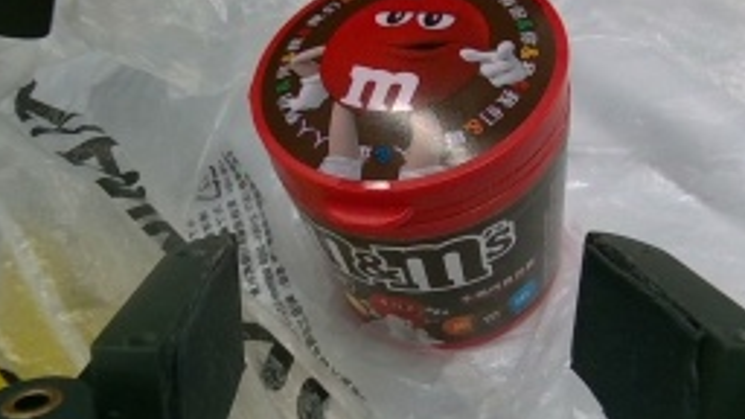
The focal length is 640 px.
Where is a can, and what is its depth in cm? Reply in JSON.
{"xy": [411, 80], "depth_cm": 12.0}
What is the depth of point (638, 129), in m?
0.20
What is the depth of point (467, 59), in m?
0.12
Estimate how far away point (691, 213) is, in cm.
17.8
